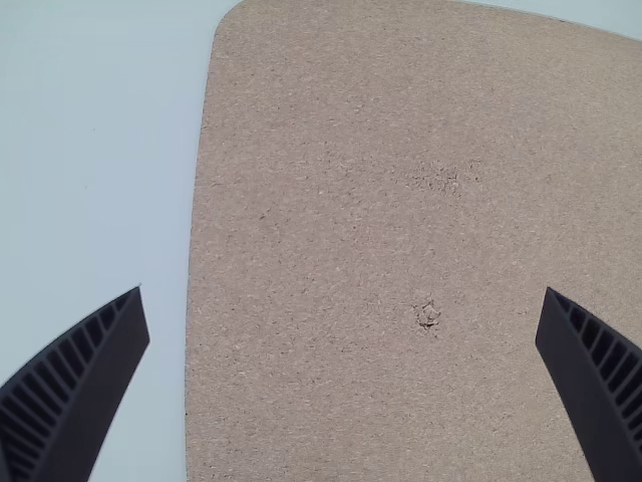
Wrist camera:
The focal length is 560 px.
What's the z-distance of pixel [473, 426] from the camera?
about 26.6 centimeters
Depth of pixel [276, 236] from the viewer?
about 27.4 centimeters
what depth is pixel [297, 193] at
about 27.8 centimeters
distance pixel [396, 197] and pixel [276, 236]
about 6.4 centimeters
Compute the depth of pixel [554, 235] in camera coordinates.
about 28.5 centimeters
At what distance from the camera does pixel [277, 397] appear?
about 26.1 centimeters
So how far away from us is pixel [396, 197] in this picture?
about 28.1 centimeters
